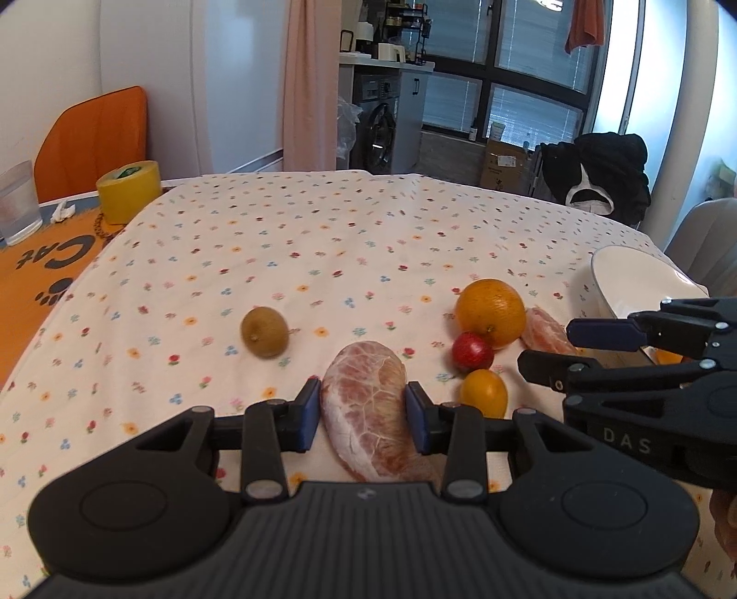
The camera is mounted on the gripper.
**Question:** How far off is point [208, 139] from whoever took this picture?
Options: 0.45 m | 1.85 m | 1.15 m | 0.72 m
**Answer:** 0.72 m

**Question:** does the camera sit more than 0.8 m from point [401, 118]
Options: No | Yes
**Answer:** Yes

**Question:** Which is nearer in depth, point [548, 167] or point [544, 393]?
Options: point [544, 393] | point [548, 167]
**Answer:** point [544, 393]

